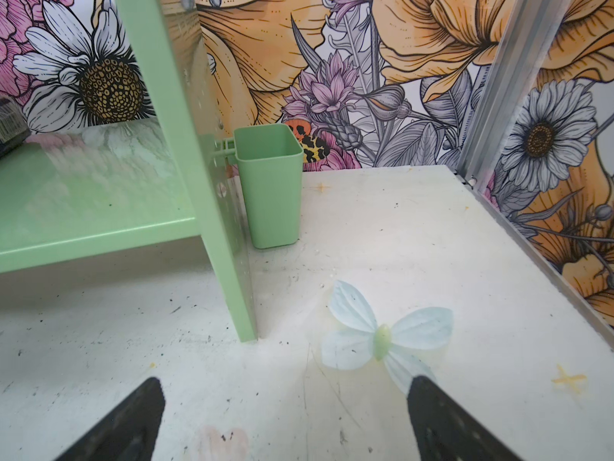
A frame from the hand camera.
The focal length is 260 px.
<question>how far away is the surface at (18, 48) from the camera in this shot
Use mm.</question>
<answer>347 millimeters</answer>
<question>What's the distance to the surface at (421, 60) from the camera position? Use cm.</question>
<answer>38.3 centimeters</answer>
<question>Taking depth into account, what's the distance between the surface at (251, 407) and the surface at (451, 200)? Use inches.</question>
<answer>13.1 inches</answer>
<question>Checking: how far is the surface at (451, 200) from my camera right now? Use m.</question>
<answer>0.363 meters</answer>
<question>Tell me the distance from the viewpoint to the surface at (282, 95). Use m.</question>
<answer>0.399 meters</answer>
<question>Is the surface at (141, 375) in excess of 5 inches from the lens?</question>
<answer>yep</answer>
